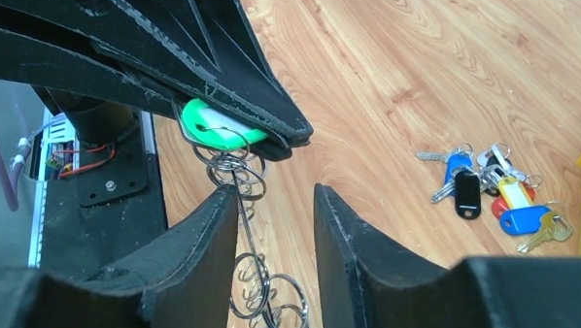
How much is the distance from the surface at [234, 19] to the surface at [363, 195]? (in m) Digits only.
0.273
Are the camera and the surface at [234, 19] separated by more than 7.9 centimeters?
Yes
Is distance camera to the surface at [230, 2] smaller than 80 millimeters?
No
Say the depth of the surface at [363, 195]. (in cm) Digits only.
40.2
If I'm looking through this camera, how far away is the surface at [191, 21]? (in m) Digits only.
0.144
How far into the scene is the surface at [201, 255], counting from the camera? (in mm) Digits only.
84
